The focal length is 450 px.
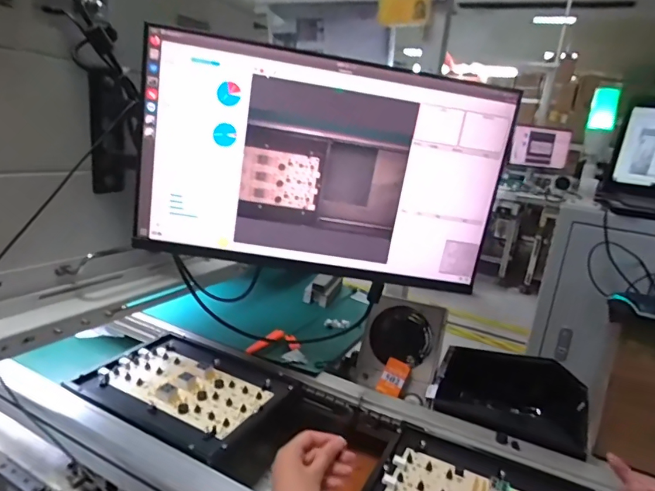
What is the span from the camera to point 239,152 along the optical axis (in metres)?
0.668

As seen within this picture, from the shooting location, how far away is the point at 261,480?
0.700 metres

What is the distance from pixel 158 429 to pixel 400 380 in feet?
1.311

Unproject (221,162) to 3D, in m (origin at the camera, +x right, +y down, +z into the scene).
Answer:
(-0.157, -0.123, 0.675)

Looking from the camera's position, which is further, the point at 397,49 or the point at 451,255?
the point at 397,49

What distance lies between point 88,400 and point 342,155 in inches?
21.13

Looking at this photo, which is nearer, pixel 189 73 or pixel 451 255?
pixel 189 73

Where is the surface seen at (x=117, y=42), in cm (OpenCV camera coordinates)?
(-31.4, -30.4, 68.0)

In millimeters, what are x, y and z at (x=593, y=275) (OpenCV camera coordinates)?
(558, 62, 955)

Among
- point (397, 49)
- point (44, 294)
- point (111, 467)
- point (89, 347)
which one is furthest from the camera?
point (89, 347)

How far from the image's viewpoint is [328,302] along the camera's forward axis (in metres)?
1.154

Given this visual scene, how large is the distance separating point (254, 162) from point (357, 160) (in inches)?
6.04

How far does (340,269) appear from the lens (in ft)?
2.389

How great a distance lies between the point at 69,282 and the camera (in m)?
0.707

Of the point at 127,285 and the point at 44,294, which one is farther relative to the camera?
the point at 127,285

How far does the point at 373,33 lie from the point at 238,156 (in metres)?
0.471

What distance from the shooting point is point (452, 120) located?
2.251 feet

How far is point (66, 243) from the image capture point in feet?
2.301

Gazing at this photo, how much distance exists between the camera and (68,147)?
667mm

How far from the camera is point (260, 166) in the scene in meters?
0.675

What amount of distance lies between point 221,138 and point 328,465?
18.23 inches

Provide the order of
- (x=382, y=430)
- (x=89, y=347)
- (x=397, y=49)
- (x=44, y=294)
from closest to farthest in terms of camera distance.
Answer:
1. (x=44, y=294)
2. (x=382, y=430)
3. (x=397, y=49)
4. (x=89, y=347)

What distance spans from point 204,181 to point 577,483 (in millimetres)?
676
